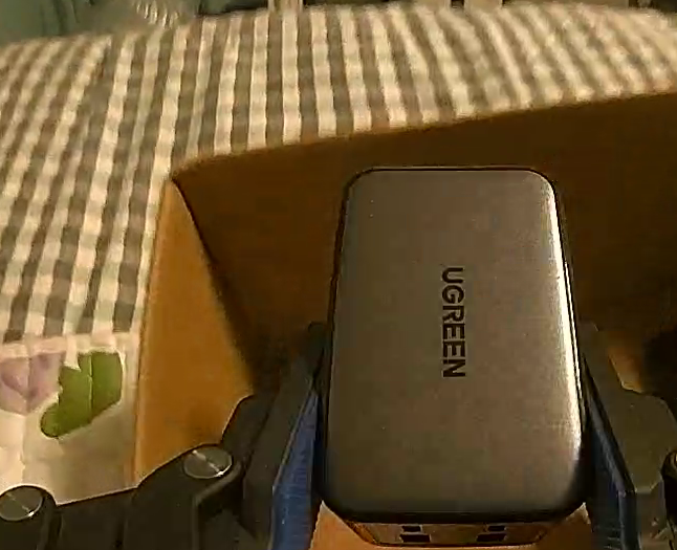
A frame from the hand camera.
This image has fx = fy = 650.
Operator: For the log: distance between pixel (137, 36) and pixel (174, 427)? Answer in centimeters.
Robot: ~34.0cm
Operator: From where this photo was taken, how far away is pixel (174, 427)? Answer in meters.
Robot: ~0.145m
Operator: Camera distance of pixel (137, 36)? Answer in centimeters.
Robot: ~40.6cm
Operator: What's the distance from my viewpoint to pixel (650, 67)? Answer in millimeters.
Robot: ~344mm
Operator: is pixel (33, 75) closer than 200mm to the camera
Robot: no
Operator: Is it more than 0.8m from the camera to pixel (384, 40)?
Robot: no
